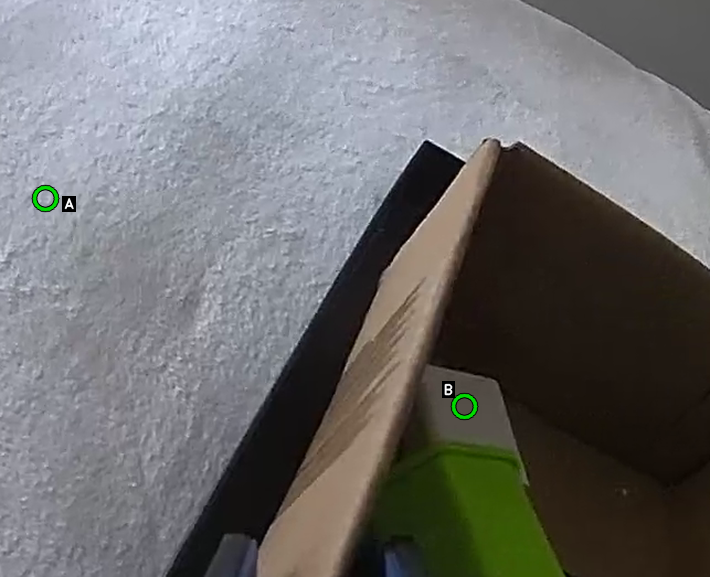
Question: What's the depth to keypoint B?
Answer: 27 cm

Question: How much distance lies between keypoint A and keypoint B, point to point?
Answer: 18 cm

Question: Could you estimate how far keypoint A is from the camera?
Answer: 30 cm

